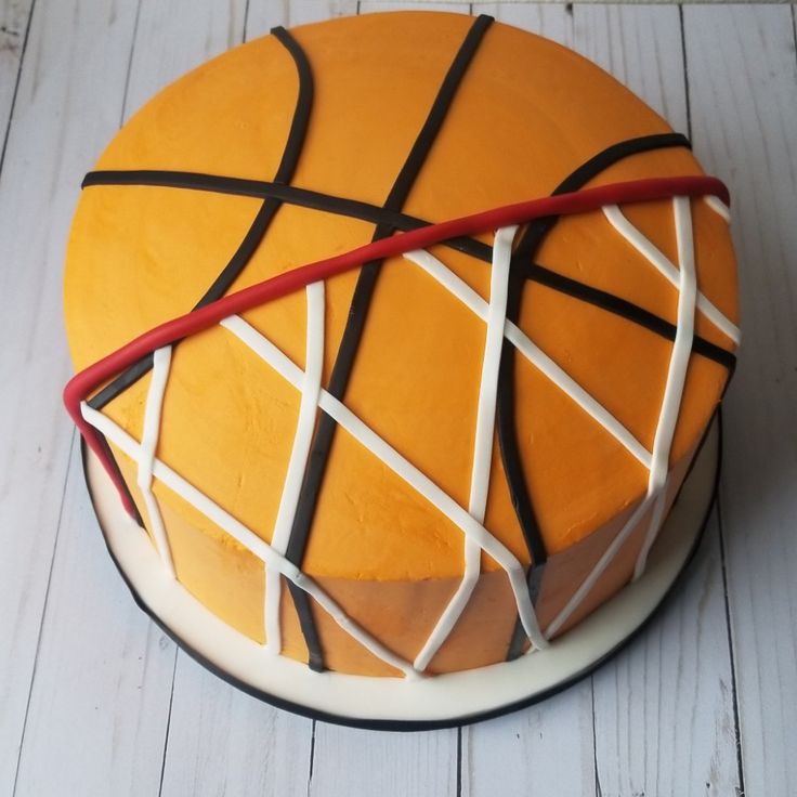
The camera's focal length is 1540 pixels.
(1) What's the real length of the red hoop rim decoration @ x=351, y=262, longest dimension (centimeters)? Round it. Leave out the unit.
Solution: 22
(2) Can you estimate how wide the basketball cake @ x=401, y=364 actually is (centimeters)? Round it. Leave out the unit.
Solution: 23
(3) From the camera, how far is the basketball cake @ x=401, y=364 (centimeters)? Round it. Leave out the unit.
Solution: 49
